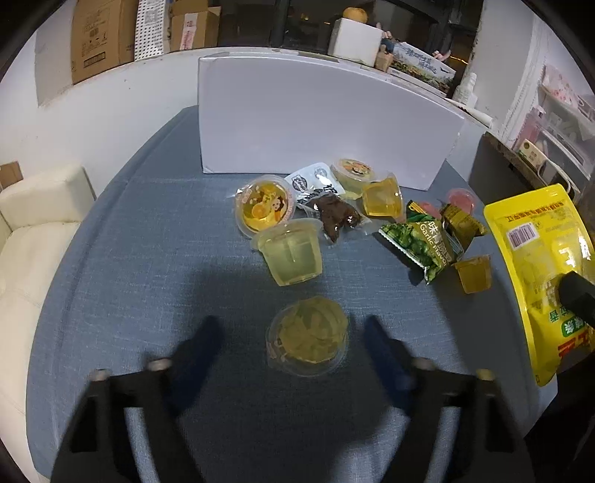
Q1. Work out how far the green pea packet at (x=418, y=237) is from the camera's viewpoint. (Unit: cm) Reply in plain English.
A1. Looks like 15cm.

Q2. camera to the dark meat packet at (x=334, y=215) distance pls
(Unit: cm) Reply in plain English.
A2. Maybe 18cm.

Q3. What's the range from the camera to the upside-down jelly cup at (x=308, y=340)? (Unit: cm) Reply in plain English.
A3. Maybe 12cm.

Q4. Distance from camera: which is greater, the spot at pixel (x=473, y=358) or the spot at pixel (x=298, y=152)? Reply in plain English.
A4. The spot at pixel (x=298, y=152) is the more distant one.

Q5. Give an estimate of the distance between the upside-down jelly cup at (x=308, y=340) and the dark meat packet at (x=334, y=215). (Unit: cm) Reply in plain English.
A5. 10cm

Q6. Is the spot at pixel (x=197, y=414) more distant from the camera than 5cm?
A6. yes

Q7. What's the depth to the spot at pixel (x=266, y=172)? (Unit: cm) Reply in plain English.
A7. Close to 22cm.

Q8. Tell me how far into the scene the spot at pixel (x=484, y=197) sits, measured from the camera. (Unit: cm) Reply in plain English.
A8. Looks like 67cm.

